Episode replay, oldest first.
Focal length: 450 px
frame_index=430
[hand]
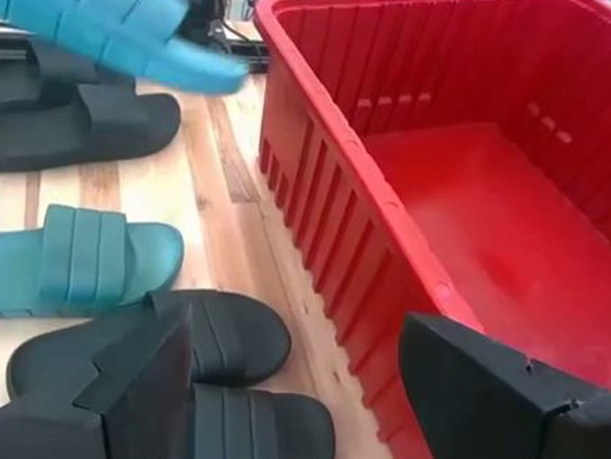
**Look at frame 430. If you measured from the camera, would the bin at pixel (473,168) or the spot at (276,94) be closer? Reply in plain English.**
The spot at (276,94), it seems.

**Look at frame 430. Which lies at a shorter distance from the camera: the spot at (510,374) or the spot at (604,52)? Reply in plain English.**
The spot at (510,374) sits closer.

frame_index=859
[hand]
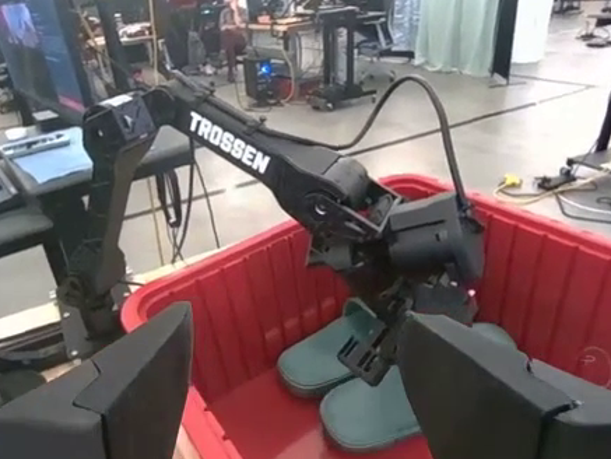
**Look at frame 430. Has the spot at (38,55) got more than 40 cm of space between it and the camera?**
yep

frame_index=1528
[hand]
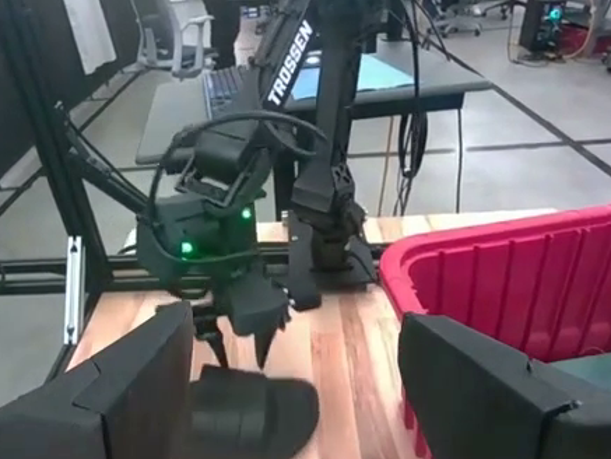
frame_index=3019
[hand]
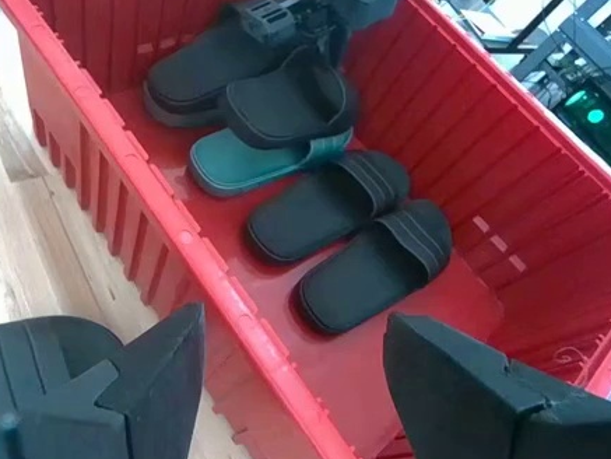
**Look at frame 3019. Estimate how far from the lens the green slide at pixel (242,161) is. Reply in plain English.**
Around 55.1 cm.

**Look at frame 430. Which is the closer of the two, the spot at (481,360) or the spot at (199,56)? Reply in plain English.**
It's the spot at (481,360).

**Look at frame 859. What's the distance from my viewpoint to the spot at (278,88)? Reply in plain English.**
That's 536.9 cm.

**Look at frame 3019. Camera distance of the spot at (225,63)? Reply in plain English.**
55.4 cm, roughly.

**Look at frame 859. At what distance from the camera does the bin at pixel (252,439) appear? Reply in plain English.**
Roughly 53.9 cm from the viewpoint.

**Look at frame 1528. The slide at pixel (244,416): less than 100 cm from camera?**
yep

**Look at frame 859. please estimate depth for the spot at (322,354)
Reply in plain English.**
I'd say 61.6 cm.

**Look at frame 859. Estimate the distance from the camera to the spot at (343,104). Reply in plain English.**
The spot at (343,104) sits about 505.7 cm away.

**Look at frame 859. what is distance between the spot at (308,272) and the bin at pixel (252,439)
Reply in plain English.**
Roughly 22.1 cm in a straight line.

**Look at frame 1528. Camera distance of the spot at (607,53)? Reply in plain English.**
It's roughly 428.6 cm from the lens.

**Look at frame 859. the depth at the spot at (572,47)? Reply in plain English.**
624.4 cm from the camera.

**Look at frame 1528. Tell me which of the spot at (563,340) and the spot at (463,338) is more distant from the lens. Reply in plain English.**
Probably the spot at (563,340).

